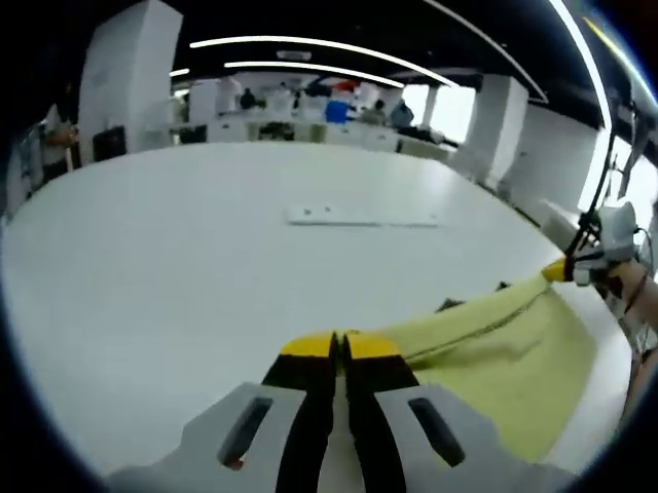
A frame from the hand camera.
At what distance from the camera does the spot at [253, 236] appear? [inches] 9.7in or so.
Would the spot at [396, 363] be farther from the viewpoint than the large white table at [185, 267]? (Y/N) N
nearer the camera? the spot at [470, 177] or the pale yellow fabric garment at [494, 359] That would be the pale yellow fabric garment at [494, 359].
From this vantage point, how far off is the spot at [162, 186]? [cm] Approximately 33.9cm.
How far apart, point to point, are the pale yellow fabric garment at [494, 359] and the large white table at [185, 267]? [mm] Just about 310mm.
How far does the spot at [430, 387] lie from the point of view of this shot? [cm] Maybe 6.0cm.
